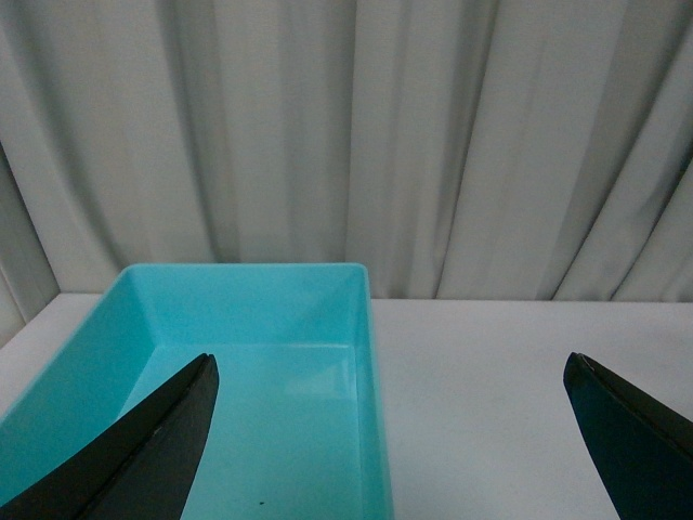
The camera is separated from the spot at pixel (22, 273) by 50 cm.
The distance from the camera to the spot at pixel (564, 191) is 47 cm.
A straight line from the spot at pixel (374, 120) to the spot at pixel (665, 78) would be 28 cm long.
The photo places the spot at pixel (601, 25) at a depth of 38 cm.
The camera sees the spot at pixel (665, 78) at a depth of 41 cm.
The vector from the spot at pixel (517, 56) to the spot at pixel (564, 191) has a length of 16 cm.
